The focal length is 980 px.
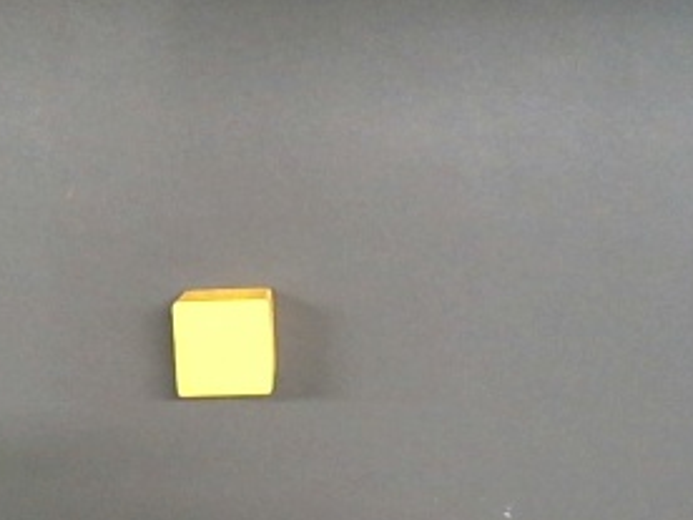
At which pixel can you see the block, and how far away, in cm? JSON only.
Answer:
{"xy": [219, 345], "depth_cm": 49.7}

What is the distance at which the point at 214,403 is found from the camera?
54.9cm

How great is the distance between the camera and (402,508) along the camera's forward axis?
0.559 m

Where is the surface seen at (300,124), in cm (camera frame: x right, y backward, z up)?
(-2.7, -54.1, 7.3)

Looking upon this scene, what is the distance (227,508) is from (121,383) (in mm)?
96

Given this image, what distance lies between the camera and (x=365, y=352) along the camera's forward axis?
55.2cm

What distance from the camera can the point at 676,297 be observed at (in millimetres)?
559

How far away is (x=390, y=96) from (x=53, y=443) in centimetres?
27.4

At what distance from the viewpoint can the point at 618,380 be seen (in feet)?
1.838

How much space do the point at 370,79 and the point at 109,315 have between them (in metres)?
0.195

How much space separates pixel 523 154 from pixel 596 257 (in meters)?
0.070

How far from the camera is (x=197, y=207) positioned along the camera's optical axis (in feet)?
1.775

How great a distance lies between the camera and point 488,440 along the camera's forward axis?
1.834 feet

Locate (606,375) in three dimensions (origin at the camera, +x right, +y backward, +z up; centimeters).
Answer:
(14.5, -56.0, -6.6)

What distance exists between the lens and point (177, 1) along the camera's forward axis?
1.748ft
